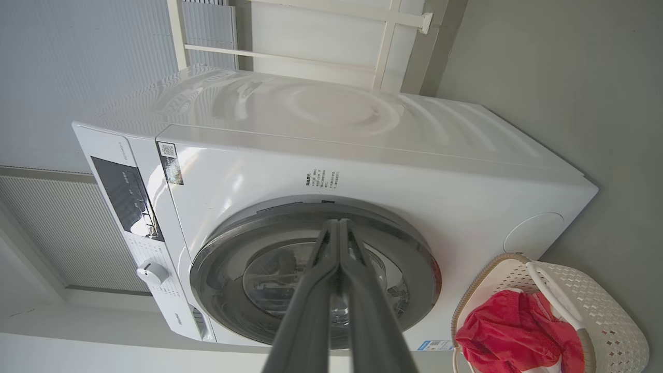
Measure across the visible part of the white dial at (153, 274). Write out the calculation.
Actual span ≈ 5.4 cm
Endpoints: (141, 265), (163, 281)
Span in the image = √((163 - 141)² + (281 - 265)²) = 27 px
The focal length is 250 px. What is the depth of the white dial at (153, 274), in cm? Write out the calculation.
Depth = focal length × actual span / span in the image = 250 × 5.4 / 27 = 50.0 cm
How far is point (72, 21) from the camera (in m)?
1.264
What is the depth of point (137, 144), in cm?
36.2
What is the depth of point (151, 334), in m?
2.237
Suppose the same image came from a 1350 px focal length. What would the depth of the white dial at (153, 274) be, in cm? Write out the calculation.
Depth = focal length × actual span / span in the image = 1350 × 5.4 / 27 = 270.0 cm
